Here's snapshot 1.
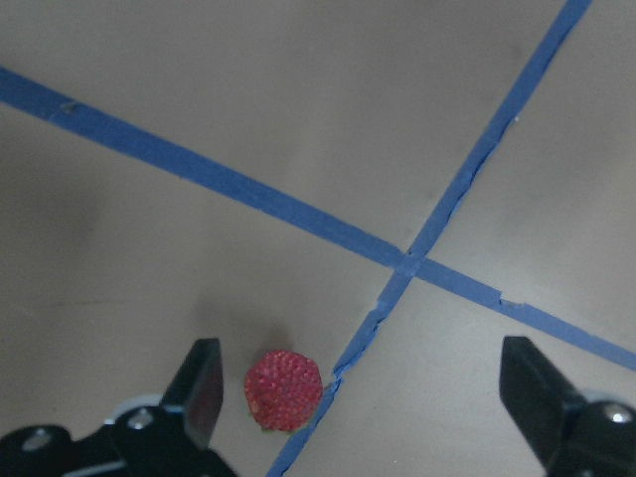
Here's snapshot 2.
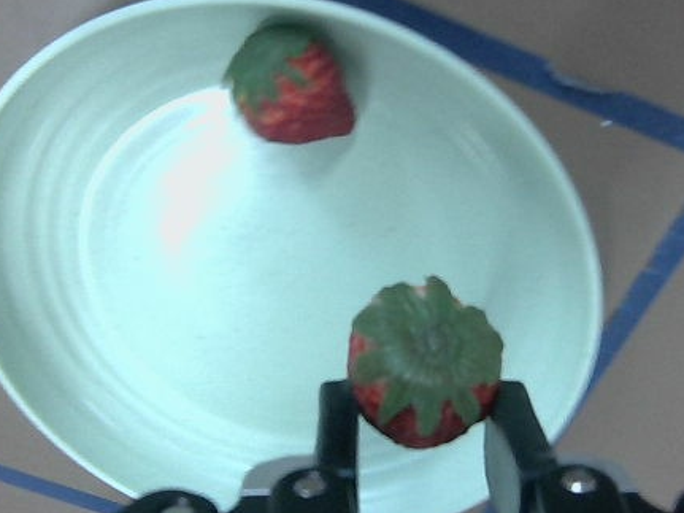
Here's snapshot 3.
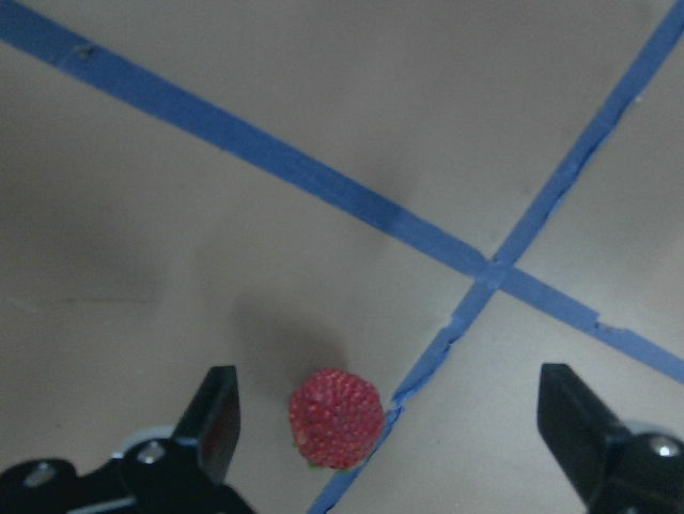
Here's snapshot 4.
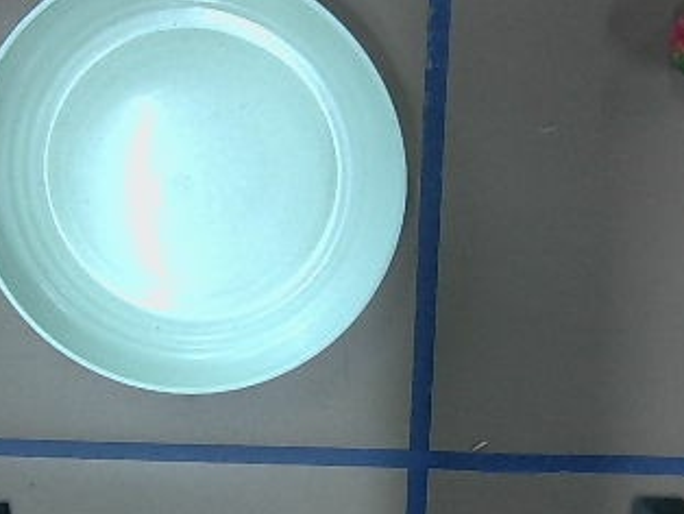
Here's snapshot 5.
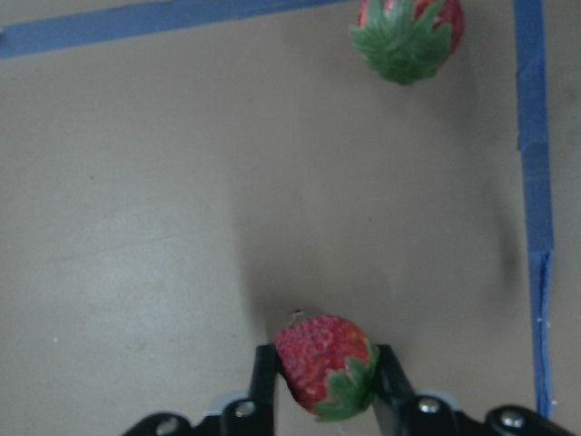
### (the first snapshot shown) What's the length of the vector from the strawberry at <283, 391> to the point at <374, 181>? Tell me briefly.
Roughly 8.6 centimeters in a straight line.

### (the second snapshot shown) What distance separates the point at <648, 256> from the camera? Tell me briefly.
23.6 centimeters or so.

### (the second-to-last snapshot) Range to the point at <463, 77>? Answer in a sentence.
Its depth is about 46.5 centimeters.

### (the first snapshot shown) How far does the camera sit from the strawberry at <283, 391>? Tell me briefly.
Maybe 17.3 centimeters.

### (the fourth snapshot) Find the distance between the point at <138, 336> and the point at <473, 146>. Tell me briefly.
About 18.0 centimeters.

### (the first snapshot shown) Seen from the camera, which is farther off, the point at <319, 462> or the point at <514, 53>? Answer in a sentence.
The point at <319, 462> is deeper.

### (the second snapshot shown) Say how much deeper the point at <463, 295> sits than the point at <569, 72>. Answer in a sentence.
The point at <463, 295> is 3.2 centimeters farther back.

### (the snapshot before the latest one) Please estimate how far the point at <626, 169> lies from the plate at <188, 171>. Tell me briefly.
Somewhere around 19.9 centimeters.

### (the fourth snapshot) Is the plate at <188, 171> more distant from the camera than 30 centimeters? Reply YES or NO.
YES.

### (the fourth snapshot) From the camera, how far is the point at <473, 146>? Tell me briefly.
Depth: 47.3 centimeters.

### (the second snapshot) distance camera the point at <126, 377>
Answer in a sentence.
It's about 27.1 centimeters away.

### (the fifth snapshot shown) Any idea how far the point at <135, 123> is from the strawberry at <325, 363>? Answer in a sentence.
I get 10.8 centimeters.

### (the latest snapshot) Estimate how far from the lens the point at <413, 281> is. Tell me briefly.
About 16.6 centimeters.

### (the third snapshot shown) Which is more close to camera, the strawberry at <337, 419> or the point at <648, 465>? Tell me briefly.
The point at <648, 465>, by the look of it.

